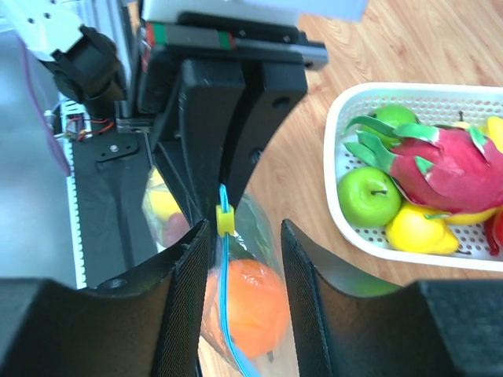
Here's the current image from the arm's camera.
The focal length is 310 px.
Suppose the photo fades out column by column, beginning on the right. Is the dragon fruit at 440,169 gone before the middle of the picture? Yes.
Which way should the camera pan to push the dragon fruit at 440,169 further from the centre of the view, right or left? Left.
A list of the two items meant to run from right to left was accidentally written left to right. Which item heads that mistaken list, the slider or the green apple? The slider.
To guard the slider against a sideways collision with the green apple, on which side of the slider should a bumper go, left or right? Right.
